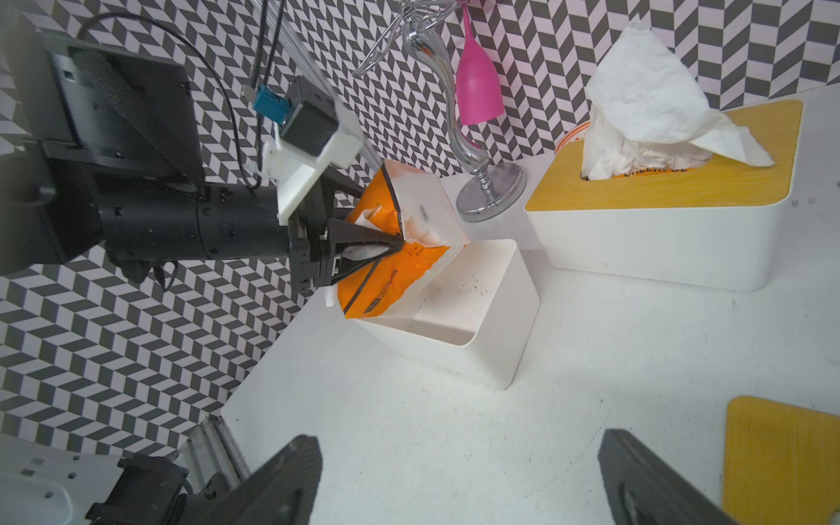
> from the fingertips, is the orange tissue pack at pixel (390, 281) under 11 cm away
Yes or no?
no
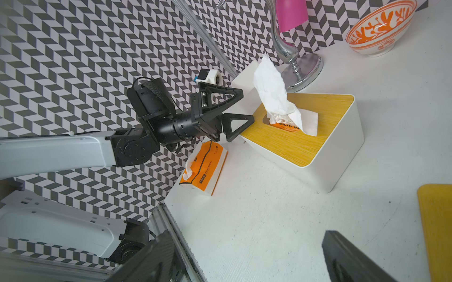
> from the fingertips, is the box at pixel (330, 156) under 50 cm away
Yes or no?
yes
